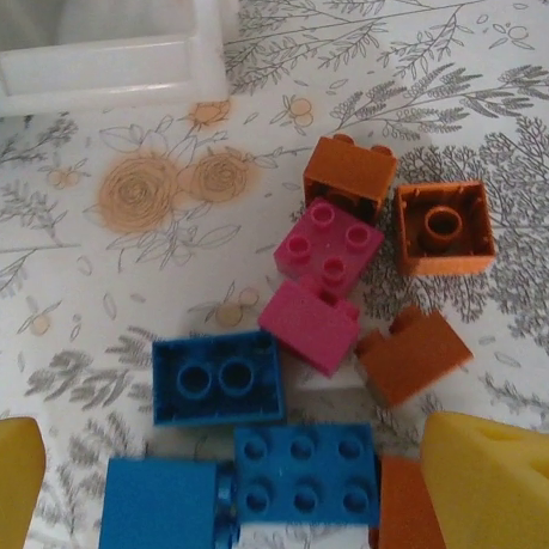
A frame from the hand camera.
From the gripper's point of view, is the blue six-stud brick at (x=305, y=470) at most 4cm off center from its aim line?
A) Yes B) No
B
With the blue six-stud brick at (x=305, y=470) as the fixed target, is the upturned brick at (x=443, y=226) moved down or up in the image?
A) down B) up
A
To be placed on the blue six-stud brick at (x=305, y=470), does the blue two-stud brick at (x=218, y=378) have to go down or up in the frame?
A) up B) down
B
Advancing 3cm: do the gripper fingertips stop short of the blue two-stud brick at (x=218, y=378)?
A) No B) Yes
B
